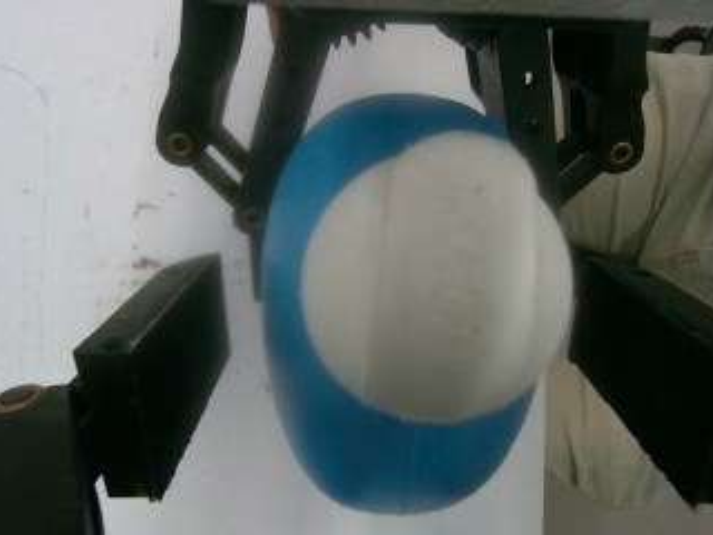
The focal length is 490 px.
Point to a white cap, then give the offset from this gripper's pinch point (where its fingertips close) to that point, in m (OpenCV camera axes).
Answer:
(431, 290), offset (0.000, -0.005, -0.057)

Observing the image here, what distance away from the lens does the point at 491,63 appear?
0.338 ft

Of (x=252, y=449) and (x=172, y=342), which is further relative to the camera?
(x=252, y=449)

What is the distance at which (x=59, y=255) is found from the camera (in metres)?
0.282

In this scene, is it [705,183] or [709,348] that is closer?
[709,348]

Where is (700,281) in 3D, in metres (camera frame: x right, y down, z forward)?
(0.276, 0.012, 0.388)

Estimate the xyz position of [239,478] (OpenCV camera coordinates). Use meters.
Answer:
(-0.068, 0.123, 0.280)

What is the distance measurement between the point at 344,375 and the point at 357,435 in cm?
2.5

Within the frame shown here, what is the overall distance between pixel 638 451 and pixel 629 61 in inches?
15.56

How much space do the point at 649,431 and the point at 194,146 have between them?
10.4 centimetres

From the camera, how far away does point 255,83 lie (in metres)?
0.286

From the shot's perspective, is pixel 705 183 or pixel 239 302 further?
pixel 705 183

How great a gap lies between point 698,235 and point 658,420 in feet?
1.285

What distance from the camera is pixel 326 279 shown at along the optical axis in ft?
0.203

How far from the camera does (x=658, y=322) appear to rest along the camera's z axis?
79mm

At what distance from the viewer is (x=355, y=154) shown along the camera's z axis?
3.23 inches

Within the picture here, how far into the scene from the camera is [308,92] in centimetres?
10.2

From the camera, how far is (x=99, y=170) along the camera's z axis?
0.284 m
